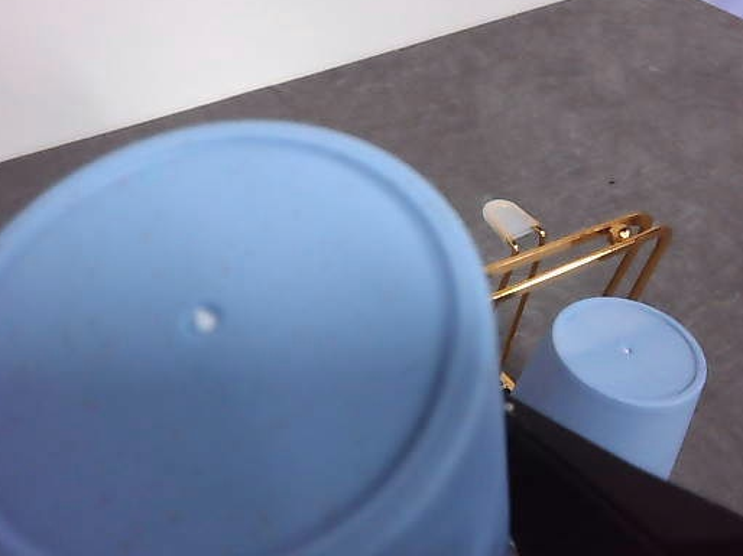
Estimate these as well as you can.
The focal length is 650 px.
* **the blue cup at <616, 373> fingertip range:** 7 inches
